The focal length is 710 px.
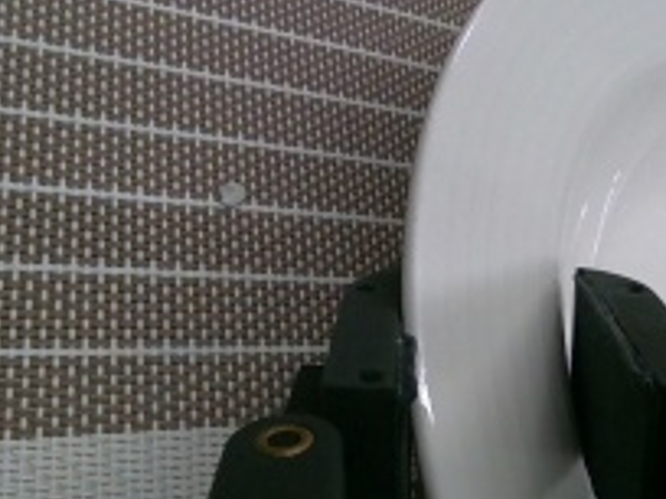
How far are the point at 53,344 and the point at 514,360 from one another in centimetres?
6.6

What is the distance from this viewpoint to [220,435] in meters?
0.11

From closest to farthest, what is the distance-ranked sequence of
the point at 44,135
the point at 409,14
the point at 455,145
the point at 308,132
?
the point at 455,145, the point at 44,135, the point at 308,132, the point at 409,14

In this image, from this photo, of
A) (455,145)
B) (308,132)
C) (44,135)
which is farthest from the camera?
(308,132)

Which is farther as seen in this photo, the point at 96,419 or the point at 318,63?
the point at 318,63

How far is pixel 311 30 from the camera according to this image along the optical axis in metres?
0.15

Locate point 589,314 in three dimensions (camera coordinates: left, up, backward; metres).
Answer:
(-0.033, -0.008, -0.086)

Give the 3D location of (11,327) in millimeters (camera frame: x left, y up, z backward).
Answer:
(45, -11, -106)

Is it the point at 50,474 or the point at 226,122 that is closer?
the point at 50,474

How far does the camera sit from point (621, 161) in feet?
0.43

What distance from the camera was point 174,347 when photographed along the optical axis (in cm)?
11.4

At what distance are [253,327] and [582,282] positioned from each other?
55mm

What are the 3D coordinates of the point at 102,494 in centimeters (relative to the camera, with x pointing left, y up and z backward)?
(3.2, -3.4, -10.3)

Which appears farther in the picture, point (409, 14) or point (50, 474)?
point (409, 14)

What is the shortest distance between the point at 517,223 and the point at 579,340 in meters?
0.02

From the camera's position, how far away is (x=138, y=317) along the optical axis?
114mm

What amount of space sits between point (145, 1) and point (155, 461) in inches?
3.20

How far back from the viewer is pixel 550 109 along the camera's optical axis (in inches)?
4.04

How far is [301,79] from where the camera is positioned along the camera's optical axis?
5.63 inches

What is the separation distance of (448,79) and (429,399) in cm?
4.3

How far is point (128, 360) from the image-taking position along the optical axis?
11.1 cm

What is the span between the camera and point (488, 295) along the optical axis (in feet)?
0.29
